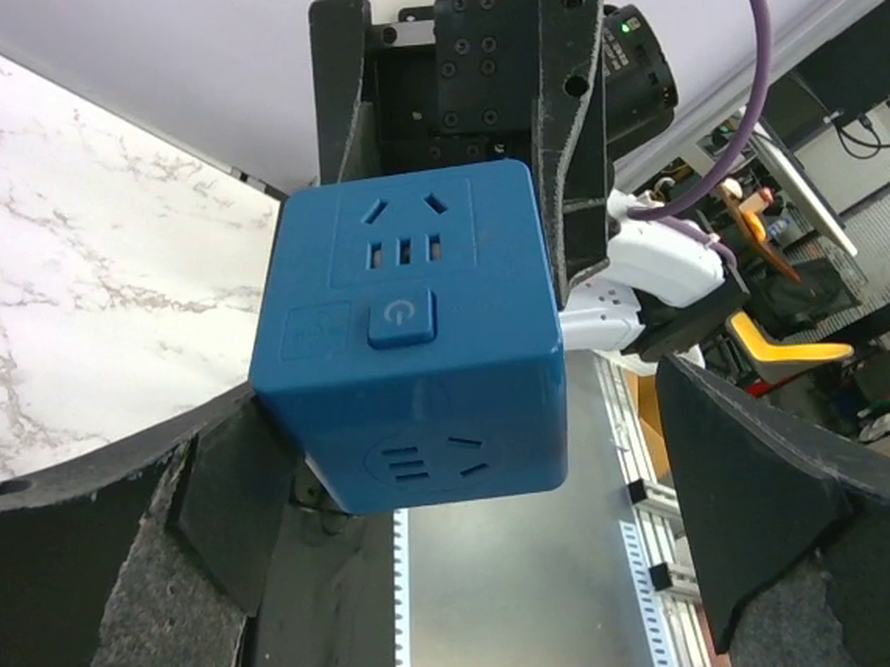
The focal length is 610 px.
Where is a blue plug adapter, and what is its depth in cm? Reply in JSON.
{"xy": [409, 352], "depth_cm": 10.9}
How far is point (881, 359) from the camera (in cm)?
417.8
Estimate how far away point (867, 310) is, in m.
4.04
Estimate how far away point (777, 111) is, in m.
0.90
